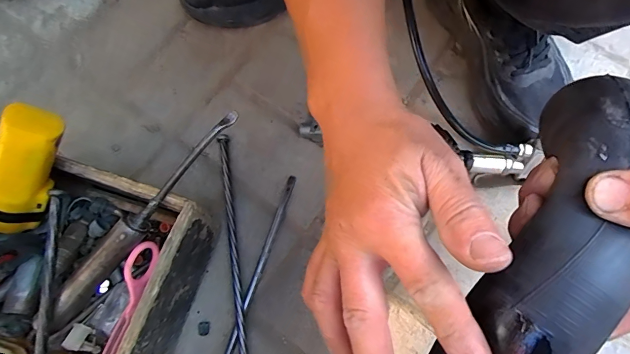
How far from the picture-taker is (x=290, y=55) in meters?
0.465

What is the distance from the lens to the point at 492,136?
1.395 ft

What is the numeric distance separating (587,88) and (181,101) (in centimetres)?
41.1

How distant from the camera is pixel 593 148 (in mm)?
176

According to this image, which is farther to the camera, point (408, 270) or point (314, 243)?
point (314, 243)

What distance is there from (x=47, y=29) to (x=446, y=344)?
0.582 meters

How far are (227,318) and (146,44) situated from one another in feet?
1.160

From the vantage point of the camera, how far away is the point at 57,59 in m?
0.479

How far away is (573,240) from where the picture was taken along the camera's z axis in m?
0.163

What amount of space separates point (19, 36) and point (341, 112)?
49.3 centimetres

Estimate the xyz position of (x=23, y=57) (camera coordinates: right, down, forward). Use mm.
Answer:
(-368, -151, 480)

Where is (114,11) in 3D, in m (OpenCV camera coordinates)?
(-0.266, -0.221, 0.505)

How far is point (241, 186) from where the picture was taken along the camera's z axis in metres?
0.428

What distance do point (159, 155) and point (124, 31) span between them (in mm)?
185

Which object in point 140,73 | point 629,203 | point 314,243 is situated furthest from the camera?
point 140,73

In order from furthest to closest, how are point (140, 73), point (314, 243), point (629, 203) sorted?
point (140, 73) → point (314, 243) → point (629, 203)

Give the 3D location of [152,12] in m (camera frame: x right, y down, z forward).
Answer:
(-0.215, -0.218, 0.503)

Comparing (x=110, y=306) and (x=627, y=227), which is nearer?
(x=627, y=227)

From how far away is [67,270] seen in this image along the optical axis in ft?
1.198

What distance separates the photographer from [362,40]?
0.229 m

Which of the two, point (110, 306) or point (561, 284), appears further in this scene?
point (110, 306)

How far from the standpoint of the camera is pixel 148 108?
1.531 ft

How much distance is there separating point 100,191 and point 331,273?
0.939 feet
